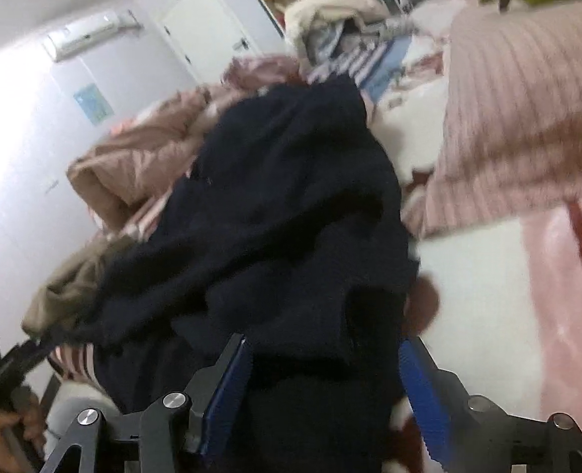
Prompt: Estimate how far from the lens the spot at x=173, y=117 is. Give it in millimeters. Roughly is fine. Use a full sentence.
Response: The spot at x=173, y=117 sits 1056 millimetres from the camera.

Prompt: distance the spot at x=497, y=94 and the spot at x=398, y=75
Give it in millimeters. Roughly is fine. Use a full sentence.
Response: The actual distance between the spot at x=497, y=94 and the spot at x=398, y=75 is close to 448 millimetres.

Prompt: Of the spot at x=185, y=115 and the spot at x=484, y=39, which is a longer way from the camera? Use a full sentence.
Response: In terms of distance to the camera, between the spot at x=185, y=115 and the spot at x=484, y=39 the larger belongs to the spot at x=185, y=115.

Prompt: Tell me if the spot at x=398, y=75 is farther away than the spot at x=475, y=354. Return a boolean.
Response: True

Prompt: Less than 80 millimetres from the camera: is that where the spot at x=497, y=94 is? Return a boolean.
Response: False

